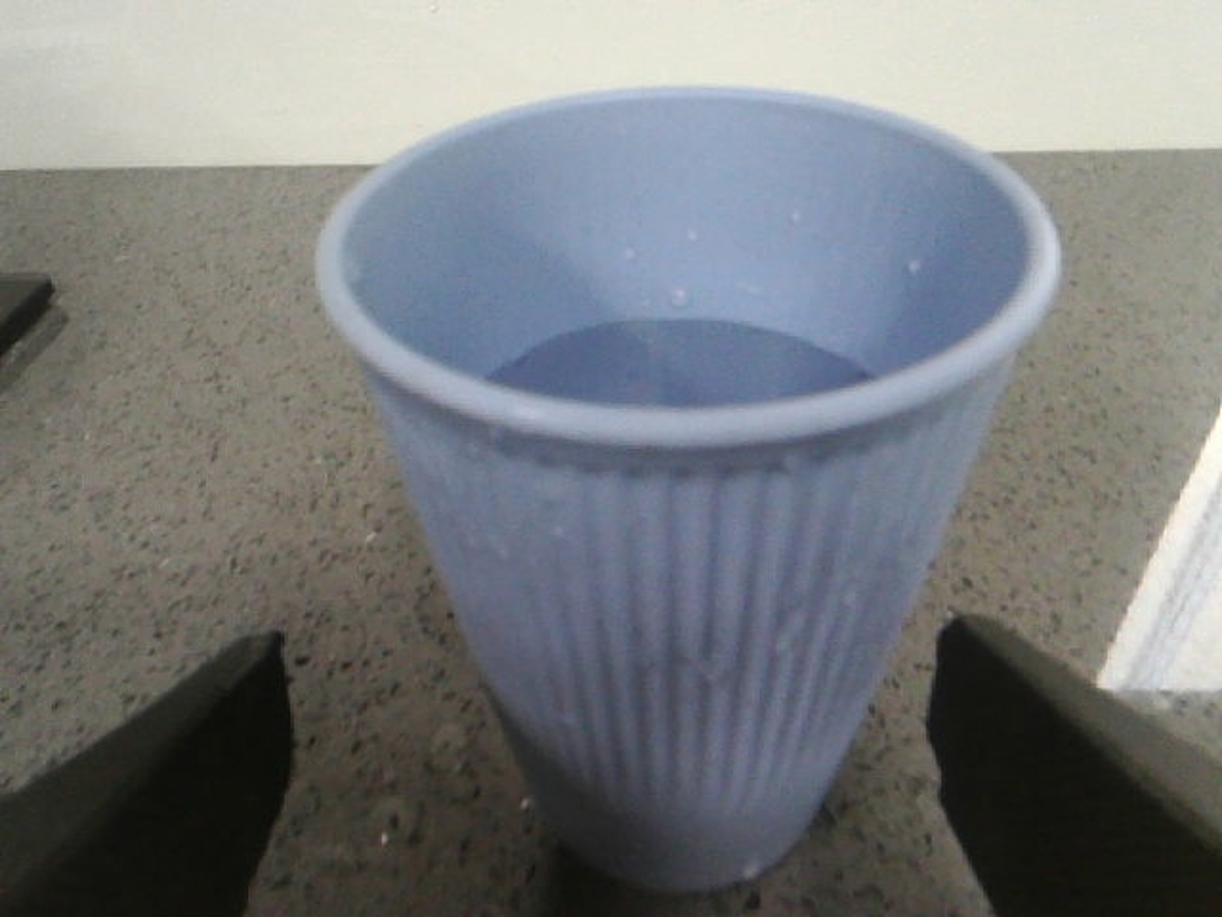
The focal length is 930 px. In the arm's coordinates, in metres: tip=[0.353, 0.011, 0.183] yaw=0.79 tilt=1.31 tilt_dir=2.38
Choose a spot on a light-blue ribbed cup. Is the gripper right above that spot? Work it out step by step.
Light-blue ribbed cup: at (707, 572)
Going straight down, the gripper lands at: (627, 728)
Error right in the image: about 0.009 m
Error up in the image: about -0.011 m (measured in the arm's xy plane; from this camera angle, the point appears above the landing spot)
Image right, in the arm's axes = (cos(yaw), sin(yaw)) = (cos(0.79), sin(0.79)) = (0.704, 0.710)
Image up, in the arm's axes = (-sin(yaw), cos(yaw)) = (-0.710, 0.704)
Move = error right * image right + error up * image up = 0.009 * (0.704, 0.710) + (-0.011) * (-0.710, 0.704) = (0.014, -0.001) m
New position = tip + move = (0.353, 0.011) + (0.014, -0.001) = (0.367, 0.010) m
Length of the move = sqrt(0.014^2 + (-0.001)^2) = 0.014 m
Lined up (within 0.02 m)? 0.014 < 0.02, so yes
